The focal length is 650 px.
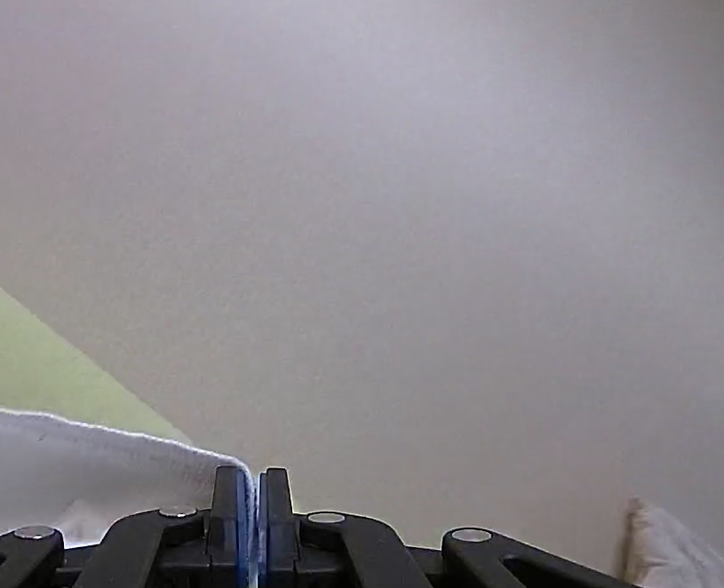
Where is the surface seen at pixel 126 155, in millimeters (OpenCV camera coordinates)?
(-327, -199, 883)

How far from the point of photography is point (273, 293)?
2.840ft

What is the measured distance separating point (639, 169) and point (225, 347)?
28.59 inches

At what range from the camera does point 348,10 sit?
3.310 feet

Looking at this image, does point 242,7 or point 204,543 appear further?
point 242,7

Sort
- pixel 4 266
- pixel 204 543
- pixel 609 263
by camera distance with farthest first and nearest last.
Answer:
pixel 609 263
pixel 4 266
pixel 204 543

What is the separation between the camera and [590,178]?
100.4 cm

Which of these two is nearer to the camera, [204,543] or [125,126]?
[204,543]

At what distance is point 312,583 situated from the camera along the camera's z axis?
9.2cm

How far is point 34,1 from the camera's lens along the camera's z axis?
0.93 metres

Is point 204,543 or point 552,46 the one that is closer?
point 204,543

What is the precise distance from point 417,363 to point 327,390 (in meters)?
0.12

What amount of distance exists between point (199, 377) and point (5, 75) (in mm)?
574

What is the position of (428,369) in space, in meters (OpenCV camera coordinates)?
(0.089, 0.098, 0.876)

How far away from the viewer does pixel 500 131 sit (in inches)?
39.12

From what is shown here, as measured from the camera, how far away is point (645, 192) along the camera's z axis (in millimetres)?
1019

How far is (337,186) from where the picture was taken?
921 mm

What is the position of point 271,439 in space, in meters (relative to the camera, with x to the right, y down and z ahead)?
(-0.112, 0.182, 0.814)

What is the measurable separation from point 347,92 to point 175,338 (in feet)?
1.46

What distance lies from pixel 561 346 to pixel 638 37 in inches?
25.10

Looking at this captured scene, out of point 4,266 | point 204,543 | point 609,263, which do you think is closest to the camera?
point 204,543

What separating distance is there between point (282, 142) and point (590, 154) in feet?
1.61

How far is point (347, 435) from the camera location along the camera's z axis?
0.83 m
